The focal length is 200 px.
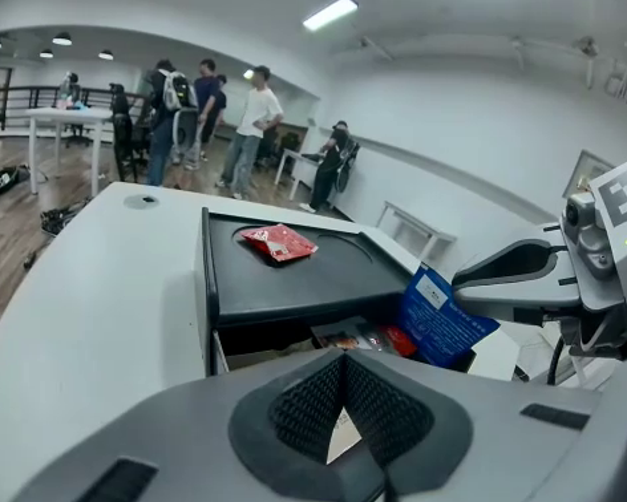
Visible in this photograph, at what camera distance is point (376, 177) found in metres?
2.884

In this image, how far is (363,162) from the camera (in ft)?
10.171

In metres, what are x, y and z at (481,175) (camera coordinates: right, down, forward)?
(1.804, -0.836, 1.664)

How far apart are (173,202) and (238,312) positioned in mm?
349

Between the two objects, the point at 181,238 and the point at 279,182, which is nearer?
the point at 181,238

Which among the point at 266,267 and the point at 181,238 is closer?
the point at 266,267

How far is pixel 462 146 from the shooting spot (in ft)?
5.906

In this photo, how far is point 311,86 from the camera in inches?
142.86

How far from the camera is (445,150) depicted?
1979 millimetres

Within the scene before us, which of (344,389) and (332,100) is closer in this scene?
(344,389)

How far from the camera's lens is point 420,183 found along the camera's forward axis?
90.47 inches

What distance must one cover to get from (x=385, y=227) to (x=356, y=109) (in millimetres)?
2372

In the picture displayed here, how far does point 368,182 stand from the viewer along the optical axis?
301.2cm

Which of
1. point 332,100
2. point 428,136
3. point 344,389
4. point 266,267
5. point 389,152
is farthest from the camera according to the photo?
point 332,100

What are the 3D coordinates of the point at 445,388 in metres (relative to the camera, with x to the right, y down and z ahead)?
(0.044, 0.049, 0.053)

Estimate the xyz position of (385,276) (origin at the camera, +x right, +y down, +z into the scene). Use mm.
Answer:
(90, 33, 238)

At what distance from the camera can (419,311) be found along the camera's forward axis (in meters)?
0.195

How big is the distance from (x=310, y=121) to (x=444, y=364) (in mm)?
5143

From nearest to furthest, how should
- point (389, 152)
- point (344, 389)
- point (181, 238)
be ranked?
point (344, 389)
point (181, 238)
point (389, 152)

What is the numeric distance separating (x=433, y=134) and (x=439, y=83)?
2.742 feet

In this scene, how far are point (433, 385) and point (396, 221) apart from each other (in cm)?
266.0

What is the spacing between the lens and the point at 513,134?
131.5 cm

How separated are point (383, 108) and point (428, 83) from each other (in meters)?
0.821
